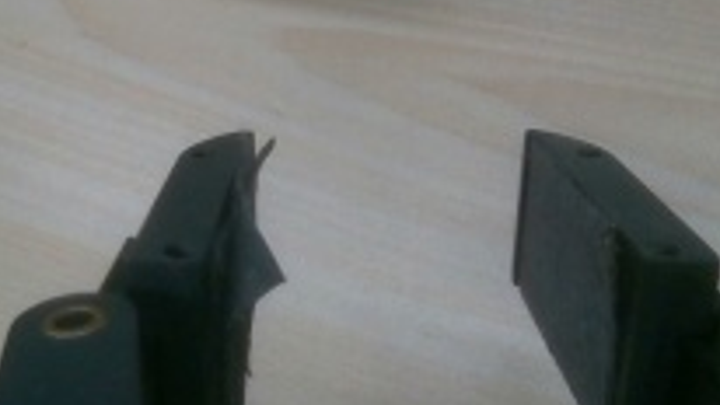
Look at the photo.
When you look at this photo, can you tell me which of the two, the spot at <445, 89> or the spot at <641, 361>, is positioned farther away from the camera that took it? spot at <445, 89>
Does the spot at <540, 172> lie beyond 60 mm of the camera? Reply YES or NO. YES.
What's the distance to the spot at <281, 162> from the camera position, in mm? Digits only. 168
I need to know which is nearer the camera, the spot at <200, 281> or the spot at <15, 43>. spot at <200, 281>
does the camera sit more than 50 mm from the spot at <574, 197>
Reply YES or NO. YES.
